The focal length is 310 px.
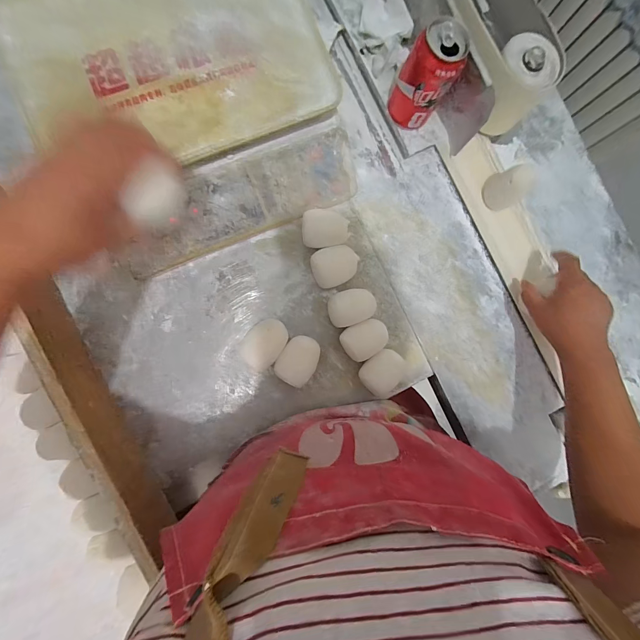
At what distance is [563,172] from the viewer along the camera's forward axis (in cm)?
50.3

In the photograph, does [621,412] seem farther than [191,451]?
No

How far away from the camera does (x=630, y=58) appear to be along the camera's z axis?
814mm

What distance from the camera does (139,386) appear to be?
437 mm

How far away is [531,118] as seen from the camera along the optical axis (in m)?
0.509

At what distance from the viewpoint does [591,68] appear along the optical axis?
2.995 ft

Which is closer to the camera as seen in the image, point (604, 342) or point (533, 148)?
point (604, 342)

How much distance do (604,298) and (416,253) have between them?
0.777ft

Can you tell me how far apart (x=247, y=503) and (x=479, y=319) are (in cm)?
41.2

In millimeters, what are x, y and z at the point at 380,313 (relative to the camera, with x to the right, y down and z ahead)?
(91, -9, 462)

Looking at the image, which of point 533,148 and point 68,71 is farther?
point 533,148

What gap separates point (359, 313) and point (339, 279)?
0.055m

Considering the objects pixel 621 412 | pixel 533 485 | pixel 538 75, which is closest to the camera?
pixel 621 412

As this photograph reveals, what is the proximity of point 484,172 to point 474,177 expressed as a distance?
0.019 m

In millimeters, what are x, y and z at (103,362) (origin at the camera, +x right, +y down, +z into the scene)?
(-290, 58, 431)

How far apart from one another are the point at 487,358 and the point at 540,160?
1.099ft

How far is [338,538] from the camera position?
211 millimetres

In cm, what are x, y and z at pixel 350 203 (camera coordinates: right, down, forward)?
(4.7, -17.3, 46.7)

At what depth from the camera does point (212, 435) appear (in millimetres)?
447

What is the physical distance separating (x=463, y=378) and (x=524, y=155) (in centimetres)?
36.9

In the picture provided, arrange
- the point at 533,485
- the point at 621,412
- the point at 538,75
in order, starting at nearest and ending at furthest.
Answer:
the point at 621,412
the point at 538,75
the point at 533,485

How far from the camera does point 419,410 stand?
54.8 centimetres

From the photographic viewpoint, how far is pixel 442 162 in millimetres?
483
